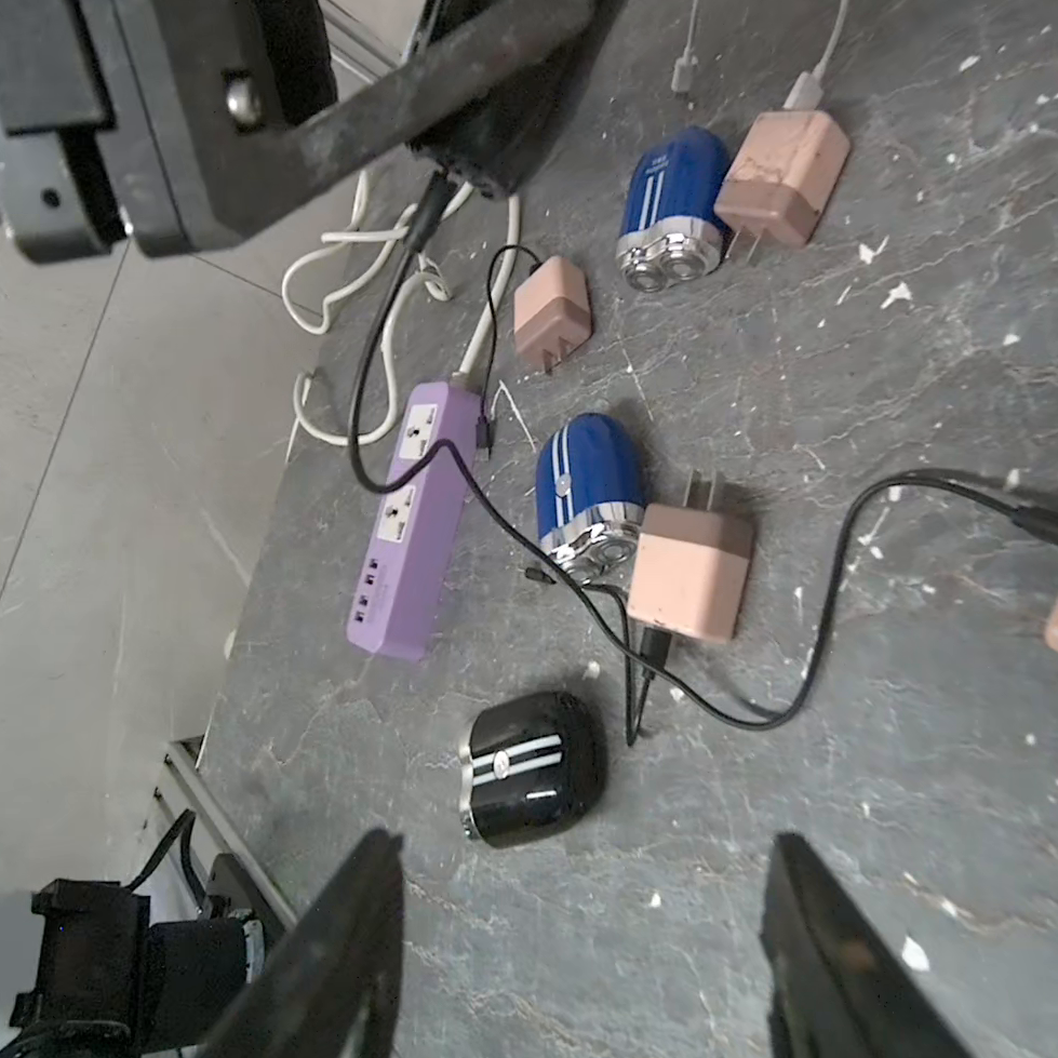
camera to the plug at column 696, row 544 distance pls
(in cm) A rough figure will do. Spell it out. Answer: twenty-eight centimetres
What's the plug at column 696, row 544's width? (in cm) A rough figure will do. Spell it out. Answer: four centimetres
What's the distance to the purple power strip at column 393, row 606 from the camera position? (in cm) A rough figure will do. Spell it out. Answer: forty-three centimetres
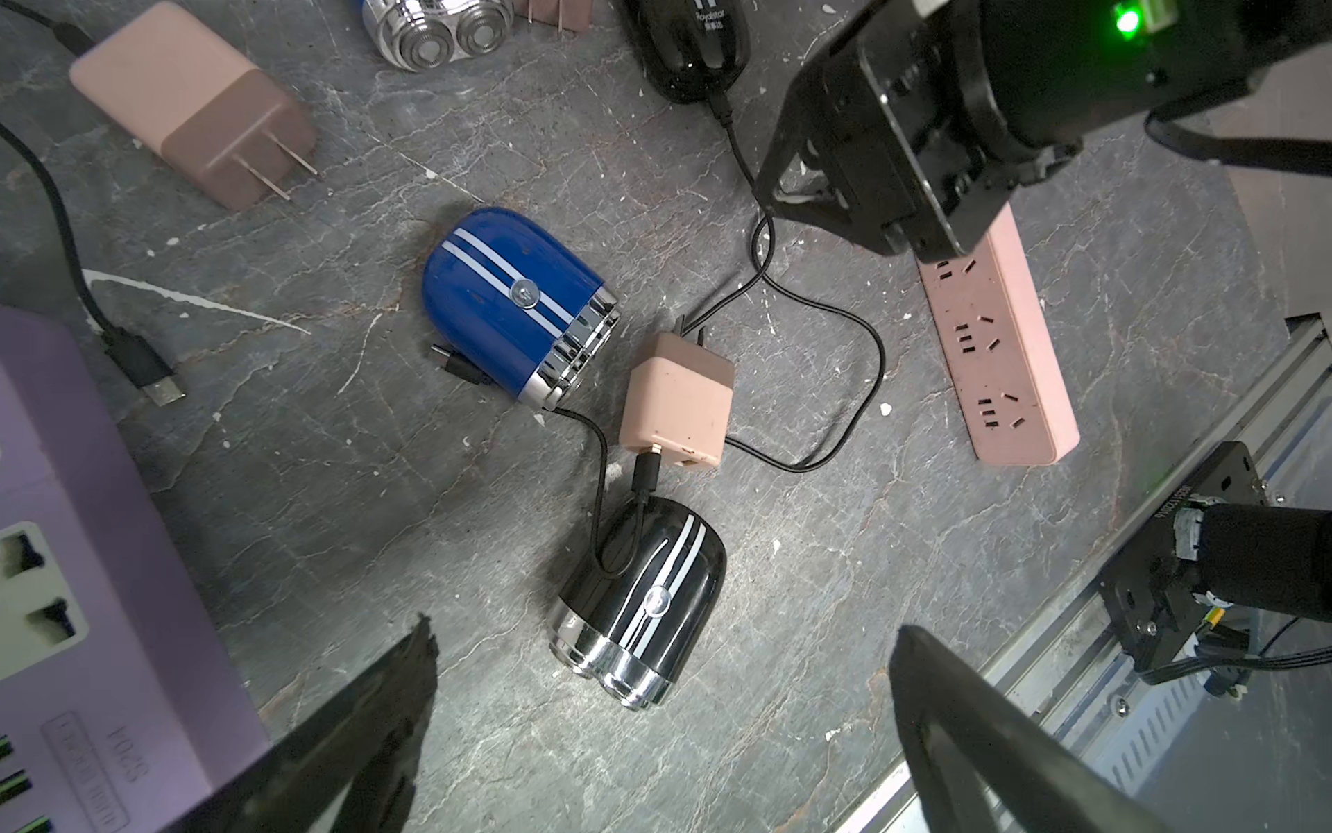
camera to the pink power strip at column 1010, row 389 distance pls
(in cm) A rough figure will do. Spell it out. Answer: twenty-five centimetres
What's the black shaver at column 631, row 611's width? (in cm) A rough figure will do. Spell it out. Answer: five centimetres
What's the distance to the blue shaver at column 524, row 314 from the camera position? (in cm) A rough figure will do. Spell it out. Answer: seventeen centimetres
